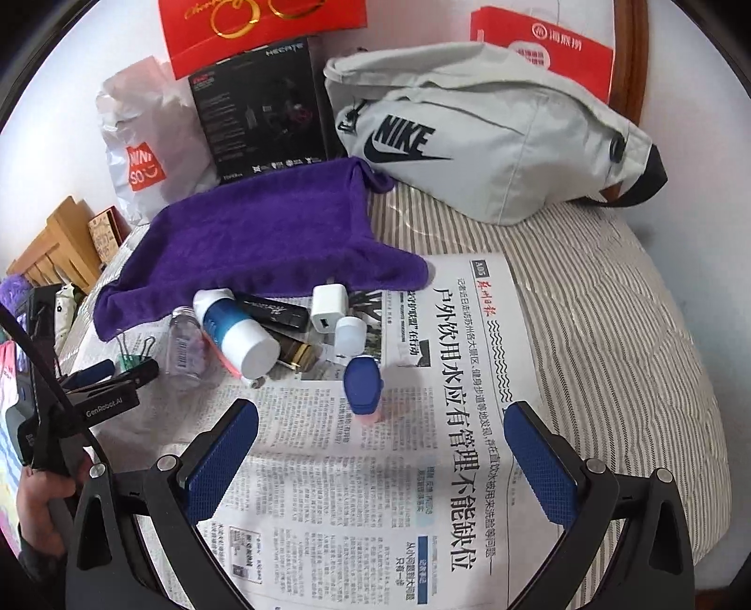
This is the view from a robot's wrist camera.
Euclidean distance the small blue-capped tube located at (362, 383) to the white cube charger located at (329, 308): 7.1 centimetres
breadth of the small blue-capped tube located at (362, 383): 2.1 centimetres
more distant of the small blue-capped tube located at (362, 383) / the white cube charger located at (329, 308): the white cube charger
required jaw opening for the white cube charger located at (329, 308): 2.8 centimetres
